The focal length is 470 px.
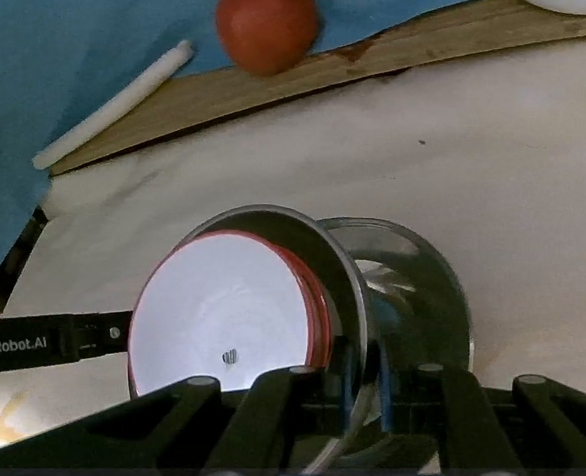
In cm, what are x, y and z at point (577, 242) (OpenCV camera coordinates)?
(14.3, 0.2, 20.4)

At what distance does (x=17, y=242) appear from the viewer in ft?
1.638

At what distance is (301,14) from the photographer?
0.895ft

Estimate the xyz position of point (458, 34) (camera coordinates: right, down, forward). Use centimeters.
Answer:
(9.1, -11.7, 23.5)

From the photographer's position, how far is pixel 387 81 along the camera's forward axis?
12.25 inches

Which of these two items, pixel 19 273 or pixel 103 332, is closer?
pixel 103 332

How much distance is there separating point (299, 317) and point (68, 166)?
16.50 inches

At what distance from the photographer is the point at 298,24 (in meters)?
0.275

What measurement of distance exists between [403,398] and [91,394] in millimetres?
334

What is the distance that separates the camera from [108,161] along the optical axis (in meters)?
0.477

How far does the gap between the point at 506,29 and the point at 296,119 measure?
6.99 inches

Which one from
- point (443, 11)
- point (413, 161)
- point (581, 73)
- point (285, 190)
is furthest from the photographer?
point (285, 190)

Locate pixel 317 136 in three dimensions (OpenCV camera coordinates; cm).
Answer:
(1.8, -7.5, 34.0)

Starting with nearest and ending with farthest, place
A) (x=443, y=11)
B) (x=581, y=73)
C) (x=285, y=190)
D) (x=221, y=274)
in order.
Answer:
(x=221, y=274), (x=581, y=73), (x=443, y=11), (x=285, y=190)

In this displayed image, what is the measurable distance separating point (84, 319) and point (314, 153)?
0.197m

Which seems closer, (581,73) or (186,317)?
(186,317)

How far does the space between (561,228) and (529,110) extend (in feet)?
0.252

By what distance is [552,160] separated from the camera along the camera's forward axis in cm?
23.0

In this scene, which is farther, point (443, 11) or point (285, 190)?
point (285, 190)

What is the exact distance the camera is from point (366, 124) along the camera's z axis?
0.319 m

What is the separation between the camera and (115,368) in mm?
348

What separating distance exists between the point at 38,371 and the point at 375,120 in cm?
39.8

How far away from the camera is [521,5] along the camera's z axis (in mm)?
215
